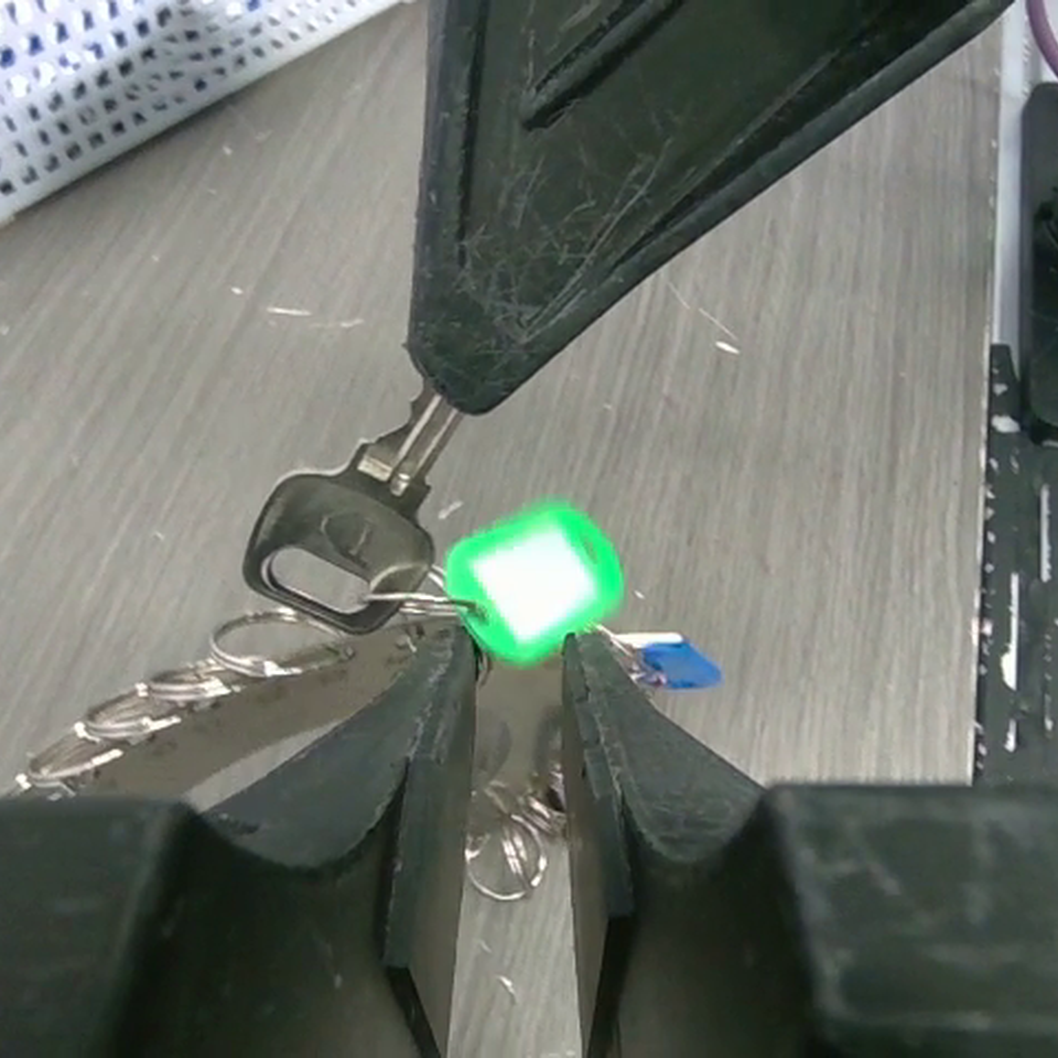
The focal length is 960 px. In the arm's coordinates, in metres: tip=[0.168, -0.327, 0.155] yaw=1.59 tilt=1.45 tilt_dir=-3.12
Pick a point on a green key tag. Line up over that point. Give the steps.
Green key tag: at (534, 571)
Going straight down, the gripper lands at: (515, 649)
Offset right in the picture: about 0.003 m
Offset up in the picture: about 0.009 m
Picture right, in the arm's axes = (cos(yaw), sin(yaw)) = (cos(1.59), sin(1.59)) = (-0.019, 1.000)
Picture up, in the arm's axes = (-sin(yaw), cos(yaw)) = (-1.000, -0.019)
Move = offset right * picture right + offset up * picture up = 0.003 * (-0.019, 1.000) + 0.009 * (-1.000, -0.019) = (-0.009, 0.003) m
New position = tip + move = (0.168, -0.327) + (-0.009, 0.003) = (0.159, -0.324) m
Length of the move = sqrt((-0.009)^2 + 0.003^2) = 0.009 m
Lined up to begin with (within 0.02 m)? 0.009 < 0.02, so yes
